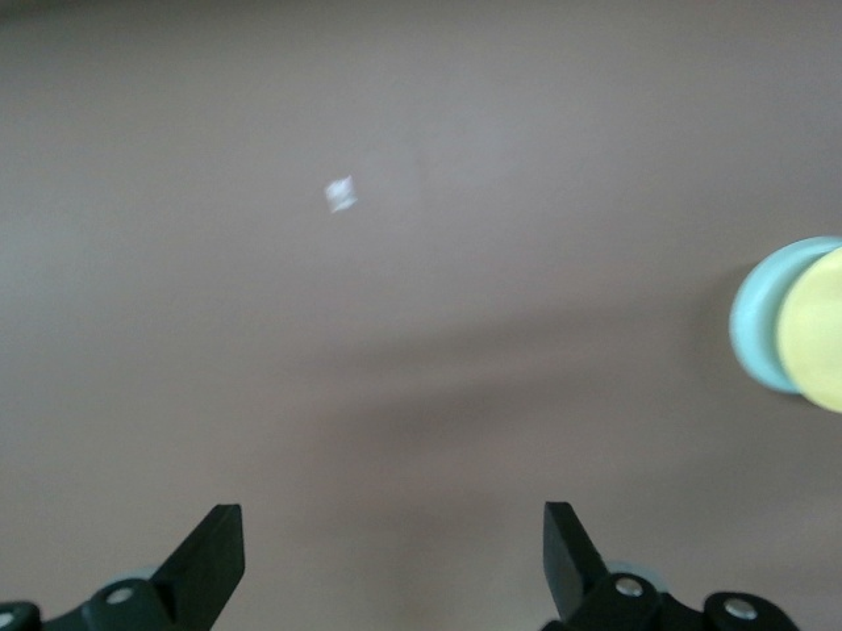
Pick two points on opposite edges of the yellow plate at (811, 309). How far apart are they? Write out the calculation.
True span: about 13.3 cm
Edges: (809, 268), (809, 398)
Apparent span = 398 - 268 = 130 px
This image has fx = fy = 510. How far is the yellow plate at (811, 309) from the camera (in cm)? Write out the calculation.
Depth = focal length * true span / apparent span = 510 * 13.3 / 130 = 52.2 cm
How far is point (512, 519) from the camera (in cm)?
63.9
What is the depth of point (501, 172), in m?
0.569
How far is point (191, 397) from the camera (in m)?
0.635
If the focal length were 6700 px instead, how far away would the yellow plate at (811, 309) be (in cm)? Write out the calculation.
Depth = focal length * true span / apparent span = 6700 * 13.3 / 130 = 685.5 cm
